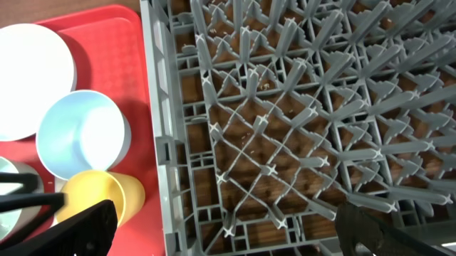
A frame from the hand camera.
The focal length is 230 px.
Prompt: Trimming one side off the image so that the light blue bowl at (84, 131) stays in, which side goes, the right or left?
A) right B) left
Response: A

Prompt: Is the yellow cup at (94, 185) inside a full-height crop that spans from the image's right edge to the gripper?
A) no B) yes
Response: A

